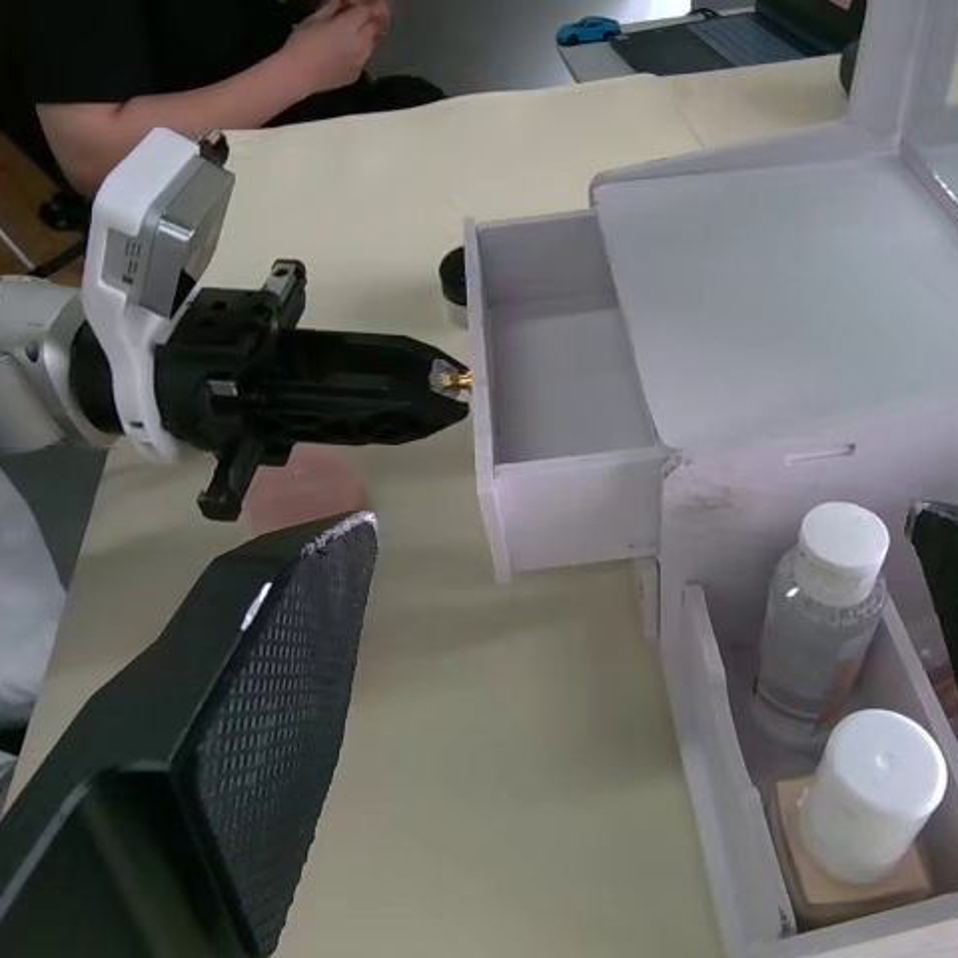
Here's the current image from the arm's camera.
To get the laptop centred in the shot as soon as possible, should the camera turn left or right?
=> right
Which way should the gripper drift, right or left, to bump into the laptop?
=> right
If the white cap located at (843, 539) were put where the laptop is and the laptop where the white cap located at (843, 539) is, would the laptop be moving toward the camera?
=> yes
